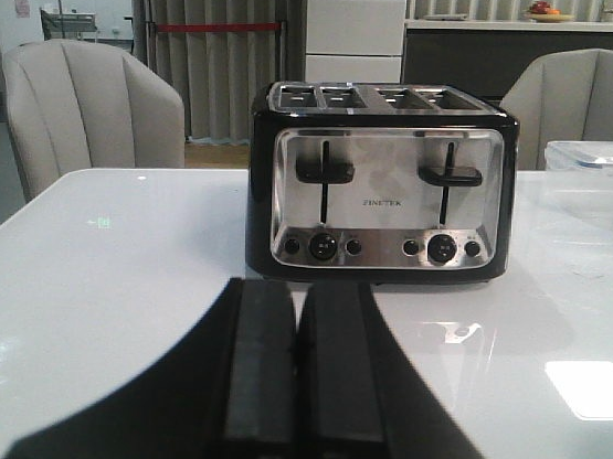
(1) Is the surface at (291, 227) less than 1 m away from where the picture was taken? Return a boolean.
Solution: True
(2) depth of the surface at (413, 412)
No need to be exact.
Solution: Approximately 0.08 m.
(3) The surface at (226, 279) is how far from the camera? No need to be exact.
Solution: Approximately 0.56 m.
